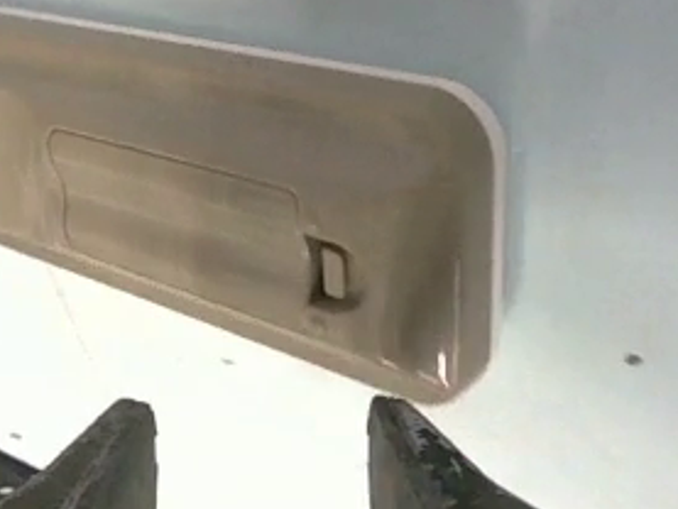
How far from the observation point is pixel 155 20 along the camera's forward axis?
188 millimetres

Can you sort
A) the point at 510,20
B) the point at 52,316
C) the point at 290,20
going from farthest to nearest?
the point at 52,316
the point at 290,20
the point at 510,20

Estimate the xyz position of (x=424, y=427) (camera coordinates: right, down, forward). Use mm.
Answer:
(10, 21, 130)

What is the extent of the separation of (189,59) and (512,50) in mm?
50

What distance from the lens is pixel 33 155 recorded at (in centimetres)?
19.4

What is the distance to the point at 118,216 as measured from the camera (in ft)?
0.60

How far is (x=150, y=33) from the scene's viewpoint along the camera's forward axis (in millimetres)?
189

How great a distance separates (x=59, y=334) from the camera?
251 millimetres

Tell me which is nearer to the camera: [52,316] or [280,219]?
[280,219]

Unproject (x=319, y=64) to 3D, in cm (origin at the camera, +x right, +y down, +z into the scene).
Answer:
(-0.3, -2.7, 15.4)

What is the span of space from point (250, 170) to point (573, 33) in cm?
5.1

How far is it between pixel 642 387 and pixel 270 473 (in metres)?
0.09

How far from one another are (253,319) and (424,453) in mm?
62

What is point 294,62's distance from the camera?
15.5cm

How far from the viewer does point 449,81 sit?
0.485ft

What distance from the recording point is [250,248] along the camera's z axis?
16.7cm

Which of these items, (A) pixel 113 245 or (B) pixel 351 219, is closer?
(B) pixel 351 219

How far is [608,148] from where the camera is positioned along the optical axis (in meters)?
0.15

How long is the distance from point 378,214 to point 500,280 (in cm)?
2.3

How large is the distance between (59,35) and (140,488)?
0.311 ft

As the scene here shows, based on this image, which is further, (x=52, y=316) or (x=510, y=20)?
(x=52, y=316)

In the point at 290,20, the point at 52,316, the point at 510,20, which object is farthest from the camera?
the point at 52,316

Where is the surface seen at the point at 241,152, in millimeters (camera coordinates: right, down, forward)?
(-15, -15, 162)
